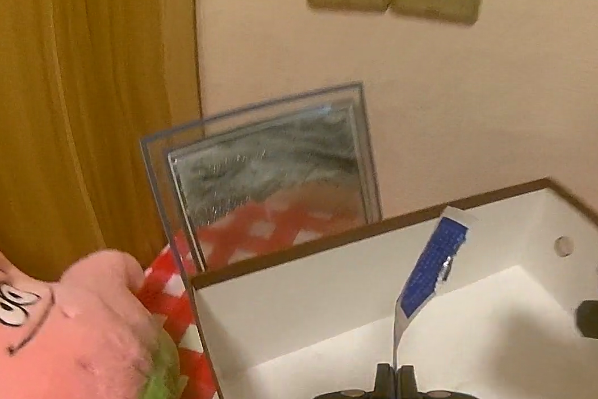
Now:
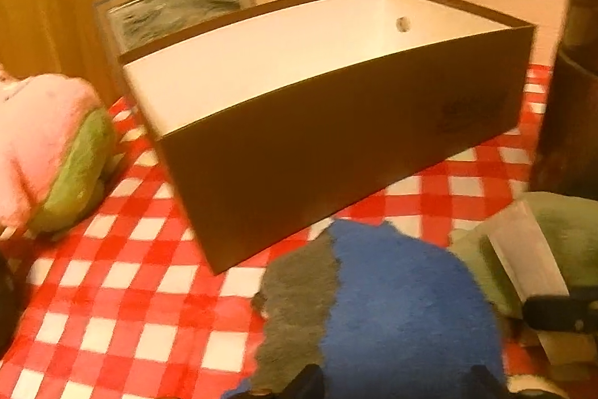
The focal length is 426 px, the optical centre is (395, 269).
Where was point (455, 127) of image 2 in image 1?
out of view
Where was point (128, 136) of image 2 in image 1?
[189, 339]
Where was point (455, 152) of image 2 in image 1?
out of view
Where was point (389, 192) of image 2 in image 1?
out of view
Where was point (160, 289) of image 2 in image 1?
out of view
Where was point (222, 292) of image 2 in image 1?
out of view
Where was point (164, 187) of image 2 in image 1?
out of view
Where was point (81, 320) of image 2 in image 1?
out of view
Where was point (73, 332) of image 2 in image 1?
out of view
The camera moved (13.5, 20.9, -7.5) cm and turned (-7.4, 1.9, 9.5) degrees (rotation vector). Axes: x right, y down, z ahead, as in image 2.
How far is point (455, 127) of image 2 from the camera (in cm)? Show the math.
Match in image 1: out of view, so can't triangulate
Depth ≈ 35.5 cm
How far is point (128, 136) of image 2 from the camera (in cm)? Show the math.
Match in image 1: (189, 339)
Lens distortion: too large to triangulate
Depth ≈ 41.9 cm
